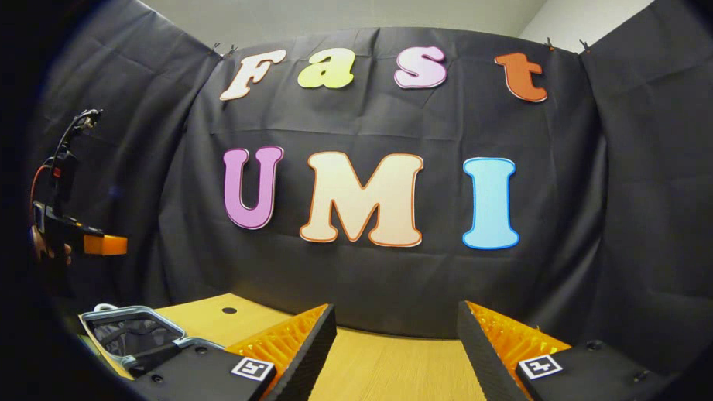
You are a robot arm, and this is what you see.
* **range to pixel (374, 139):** 0.803 meters.
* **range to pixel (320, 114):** 0.863 meters.
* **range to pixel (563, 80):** 0.652 meters.
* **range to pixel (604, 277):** 0.508 meters.
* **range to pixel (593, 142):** 0.599 meters.
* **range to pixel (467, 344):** 0.113 meters.
